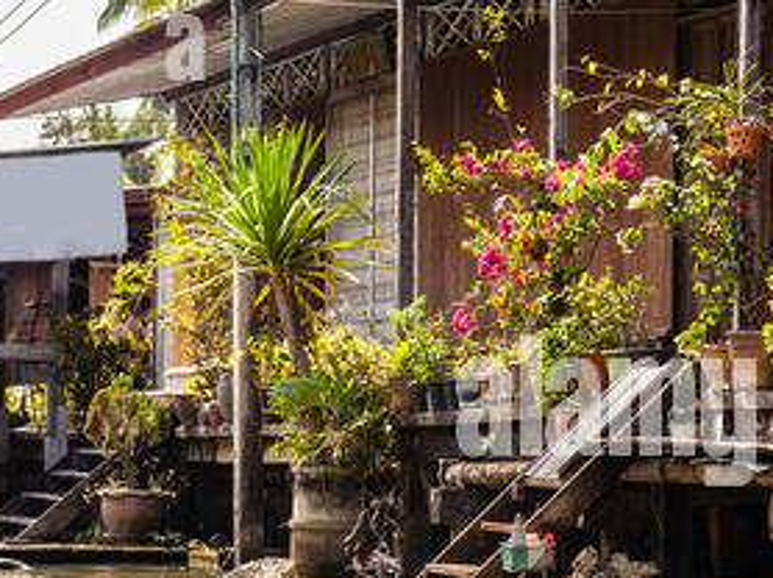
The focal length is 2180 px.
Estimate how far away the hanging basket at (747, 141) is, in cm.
1300.8
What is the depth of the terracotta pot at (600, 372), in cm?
1403.1
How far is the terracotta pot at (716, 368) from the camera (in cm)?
1248.4
